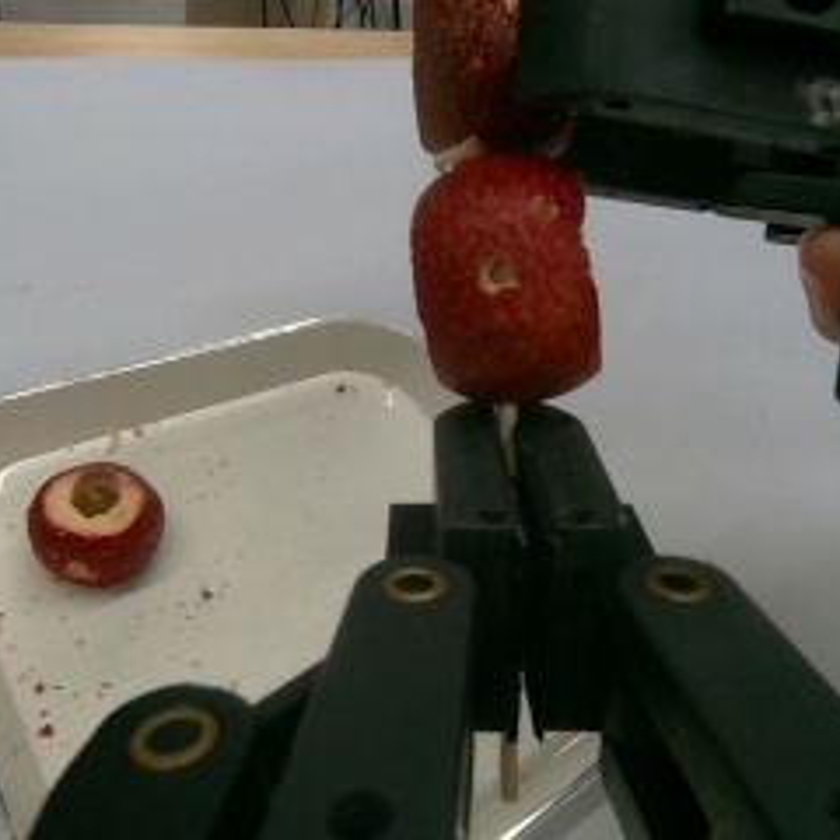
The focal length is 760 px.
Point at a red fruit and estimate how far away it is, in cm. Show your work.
Position in the image: (502, 281)
Edges: (488, 154), (519, 401)
Span in the image = sqrt((519 - 488)**2 + (401 - 154)**2) = 249 px
True span ~ 2.7 cm
Depth = focal length * true span / span in the image = 760 * 2.7 / 249 = 8.2 cm
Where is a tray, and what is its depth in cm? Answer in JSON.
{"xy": [267, 425], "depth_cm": 22.7}
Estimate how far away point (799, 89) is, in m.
0.082
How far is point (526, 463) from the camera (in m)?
0.083
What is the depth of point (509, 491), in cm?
8.0
